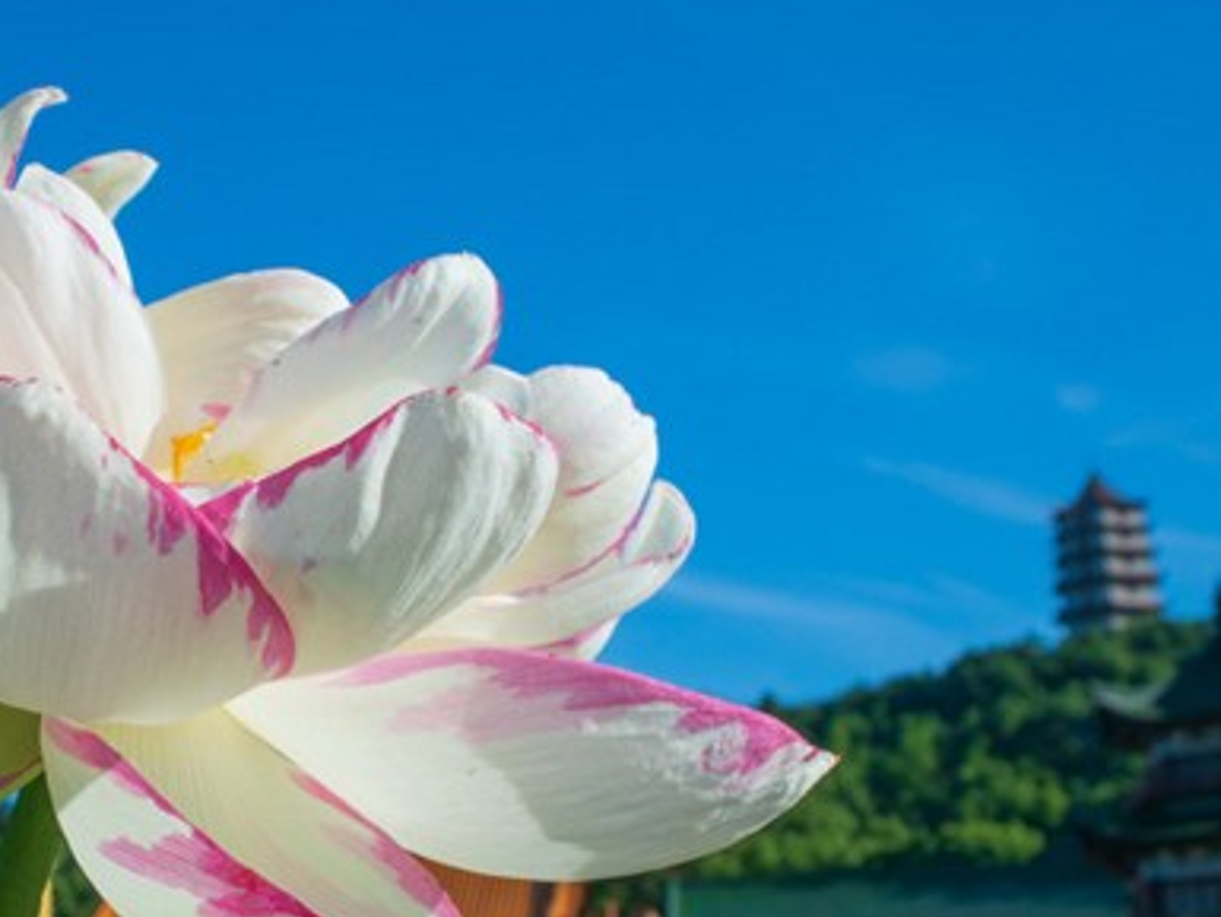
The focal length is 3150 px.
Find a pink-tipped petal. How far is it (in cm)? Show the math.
Position in the image: (537, 759)
Edge pixels: (233, 709), (803, 791)
Size in the image = √((803 − 233)² + (791 − 709)²) = 576 px
Actual size ≈ 9.4 cm
Depth = focal length × actual size / size in the image = 3150 × 9.4 / 576 = 51.4 cm
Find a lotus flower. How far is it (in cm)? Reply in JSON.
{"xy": [134, 585], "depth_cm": 51.0}
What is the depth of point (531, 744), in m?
0.512
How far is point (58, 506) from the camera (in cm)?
51.0
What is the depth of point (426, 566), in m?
0.512
